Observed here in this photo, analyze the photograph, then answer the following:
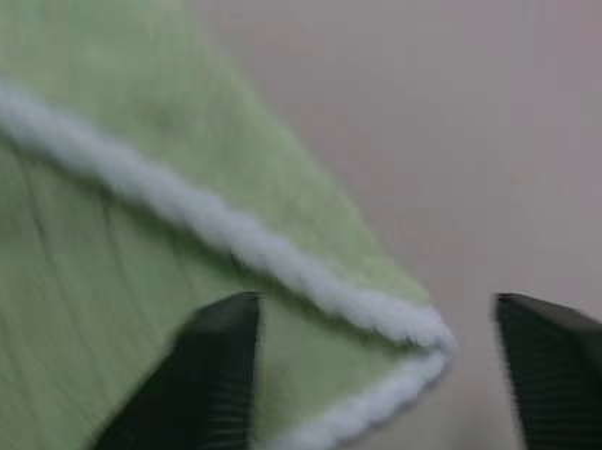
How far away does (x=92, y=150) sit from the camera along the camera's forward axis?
10.6 centimetres

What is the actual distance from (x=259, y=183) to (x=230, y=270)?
2.0 cm

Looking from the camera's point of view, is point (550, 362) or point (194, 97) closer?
point (550, 362)

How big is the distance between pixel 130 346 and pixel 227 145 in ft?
0.148

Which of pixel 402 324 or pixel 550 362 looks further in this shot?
pixel 402 324

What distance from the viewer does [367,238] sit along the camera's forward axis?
12.6 centimetres

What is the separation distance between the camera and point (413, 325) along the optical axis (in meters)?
0.117

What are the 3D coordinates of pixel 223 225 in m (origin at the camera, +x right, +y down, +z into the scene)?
(-0.015, 0.000, 0.110)

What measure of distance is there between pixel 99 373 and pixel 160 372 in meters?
0.030

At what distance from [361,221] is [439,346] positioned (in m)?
0.032

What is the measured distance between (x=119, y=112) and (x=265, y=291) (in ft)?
0.145

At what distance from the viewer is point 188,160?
0.375 ft

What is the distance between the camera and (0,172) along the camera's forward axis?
0.101m

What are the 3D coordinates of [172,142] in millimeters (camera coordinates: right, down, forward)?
(-25, -16, 114)

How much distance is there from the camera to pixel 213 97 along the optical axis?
12.2cm

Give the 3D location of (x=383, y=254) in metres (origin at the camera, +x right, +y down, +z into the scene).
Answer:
(0.018, 0.007, 0.126)

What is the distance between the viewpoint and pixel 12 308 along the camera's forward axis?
0.095 metres

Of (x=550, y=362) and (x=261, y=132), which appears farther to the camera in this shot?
(x=261, y=132)

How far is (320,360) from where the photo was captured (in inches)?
4.34

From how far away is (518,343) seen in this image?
0.091 metres

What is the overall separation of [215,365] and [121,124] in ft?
0.194
